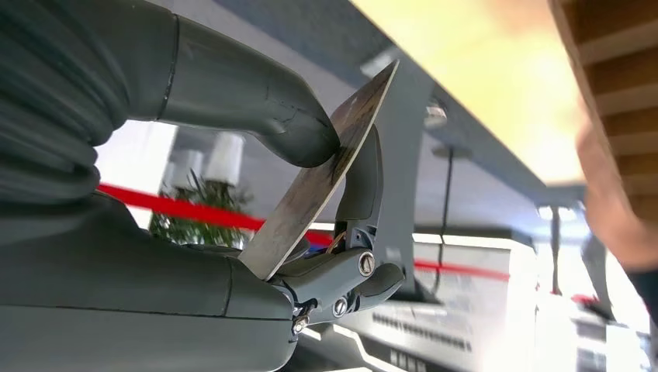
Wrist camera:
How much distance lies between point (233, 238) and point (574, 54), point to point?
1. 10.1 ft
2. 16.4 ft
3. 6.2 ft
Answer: 1. 10.1 ft
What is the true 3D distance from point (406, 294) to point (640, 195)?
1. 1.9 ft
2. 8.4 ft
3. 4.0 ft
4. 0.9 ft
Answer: 3. 4.0 ft
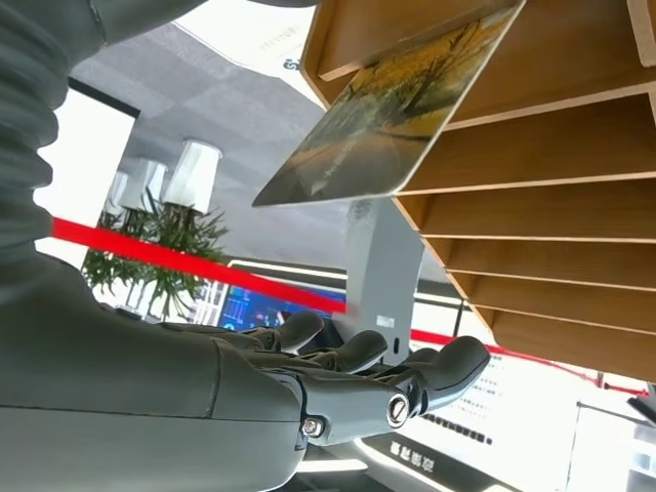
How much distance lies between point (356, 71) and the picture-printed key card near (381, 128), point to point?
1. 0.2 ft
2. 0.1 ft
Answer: 1. 0.2 ft
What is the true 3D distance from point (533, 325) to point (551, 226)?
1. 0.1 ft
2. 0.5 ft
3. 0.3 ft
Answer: 3. 0.3 ft
